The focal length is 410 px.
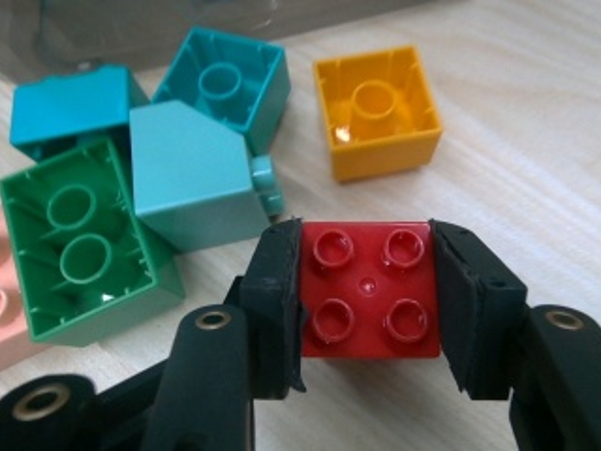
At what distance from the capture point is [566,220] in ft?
0.395

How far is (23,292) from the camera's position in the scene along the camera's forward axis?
10.4 cm

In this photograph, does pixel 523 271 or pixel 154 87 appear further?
pixel 154 87

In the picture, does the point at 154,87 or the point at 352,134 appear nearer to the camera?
the point at 352,134

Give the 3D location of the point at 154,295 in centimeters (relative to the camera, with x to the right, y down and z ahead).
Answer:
(-3.7, 1.8, 10.7)

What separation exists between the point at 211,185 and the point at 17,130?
56mm

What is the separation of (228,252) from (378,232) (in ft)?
0.180

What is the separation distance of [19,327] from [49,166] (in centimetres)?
4.4

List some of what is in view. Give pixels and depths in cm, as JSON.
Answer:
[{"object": "lighter teal sloped brick", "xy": [190, 173], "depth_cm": 10.3}, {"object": "orange brick", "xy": [378, 111], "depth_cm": 12.3}, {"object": "green brick", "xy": [77, 247], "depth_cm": 11.0}]

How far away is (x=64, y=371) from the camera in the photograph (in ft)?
0.395

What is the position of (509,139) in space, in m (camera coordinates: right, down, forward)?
(0.071, -0.029, 0.132)

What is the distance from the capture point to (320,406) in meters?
0.110

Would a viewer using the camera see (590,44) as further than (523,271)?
Yes

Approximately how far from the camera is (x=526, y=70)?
0.141 metres

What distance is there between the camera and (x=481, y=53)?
14.6 cm

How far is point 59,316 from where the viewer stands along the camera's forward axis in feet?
0.356

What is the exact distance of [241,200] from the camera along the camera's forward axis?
0.104 m

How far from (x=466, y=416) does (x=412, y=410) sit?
14mm
